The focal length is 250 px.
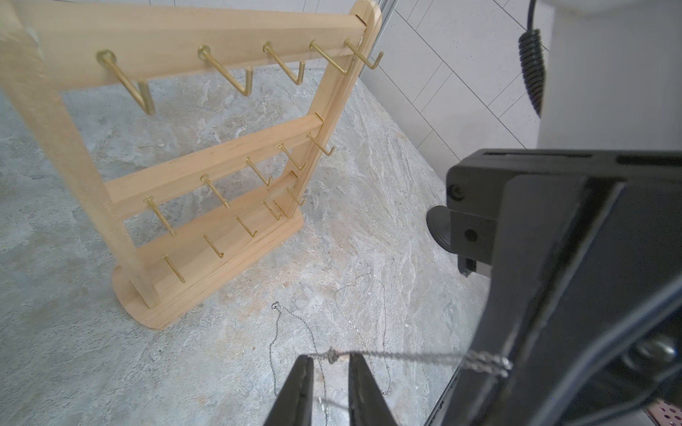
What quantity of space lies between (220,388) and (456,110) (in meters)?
0.714

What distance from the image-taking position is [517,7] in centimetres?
51.5

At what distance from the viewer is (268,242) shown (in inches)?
13.80

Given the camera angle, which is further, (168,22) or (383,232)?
(383,232)

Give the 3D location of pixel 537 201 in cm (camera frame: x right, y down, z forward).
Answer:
(5.7, -0.3, 7.4)

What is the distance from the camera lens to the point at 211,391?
248 mm

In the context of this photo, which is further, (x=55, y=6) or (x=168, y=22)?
(x=168, y=22)

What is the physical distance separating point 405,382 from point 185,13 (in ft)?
1.392

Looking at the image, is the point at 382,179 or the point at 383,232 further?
the point at 382,179

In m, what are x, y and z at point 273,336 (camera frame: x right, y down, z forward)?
(-0.086, 0.146, 0.301)

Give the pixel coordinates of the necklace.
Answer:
(404, 357)

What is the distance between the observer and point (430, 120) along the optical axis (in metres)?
0.694

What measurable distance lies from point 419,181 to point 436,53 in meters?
0.303

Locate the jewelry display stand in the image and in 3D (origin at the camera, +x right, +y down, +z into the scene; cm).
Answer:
(215, 158), at (-9.6, -3.9, 18.4)

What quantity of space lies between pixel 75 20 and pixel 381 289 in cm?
40.6

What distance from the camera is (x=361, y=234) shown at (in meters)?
0.451

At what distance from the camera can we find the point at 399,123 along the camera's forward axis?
2.473 ft

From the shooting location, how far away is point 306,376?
77mm

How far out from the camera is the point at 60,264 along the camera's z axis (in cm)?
24.5
